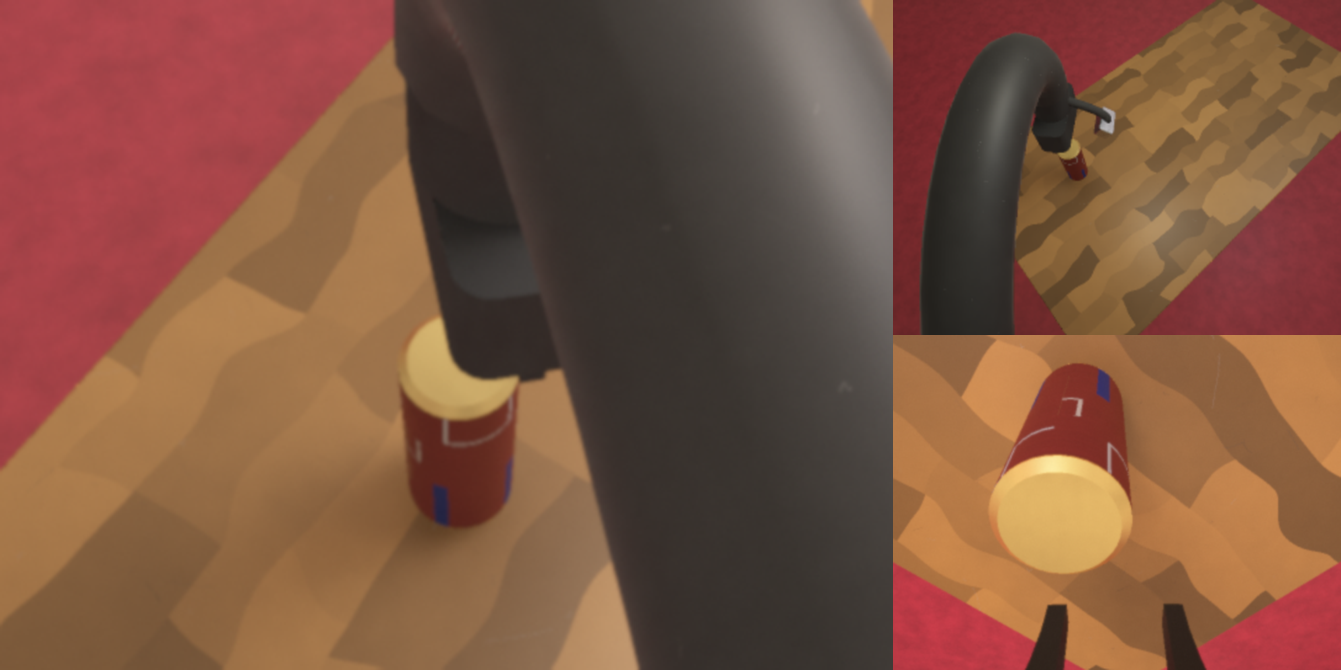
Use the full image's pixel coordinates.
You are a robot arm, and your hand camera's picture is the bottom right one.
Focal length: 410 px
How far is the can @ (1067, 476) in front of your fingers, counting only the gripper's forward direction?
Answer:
5.2 centimetres.
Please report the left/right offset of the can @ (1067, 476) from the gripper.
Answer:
Left 1.6 centimetres.
